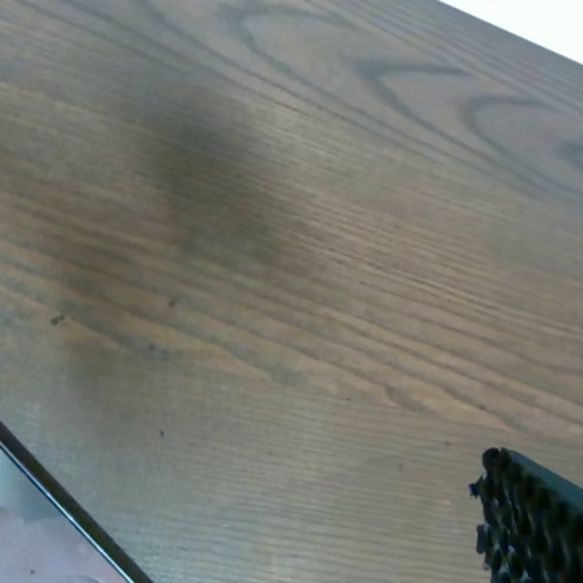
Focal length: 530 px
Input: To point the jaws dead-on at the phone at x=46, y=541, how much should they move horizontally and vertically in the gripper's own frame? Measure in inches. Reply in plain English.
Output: In the gripper's own frame, pointing the fingers straight at the phone at x=46, y=541 calls for a shift of 3.9 inches left and 6.0 inches down.
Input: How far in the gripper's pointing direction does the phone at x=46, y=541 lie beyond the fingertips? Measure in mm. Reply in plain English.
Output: Depth-wise, along the approach, the phone at x=46, y=541 lies in front of the fingers by 107 millimeters.
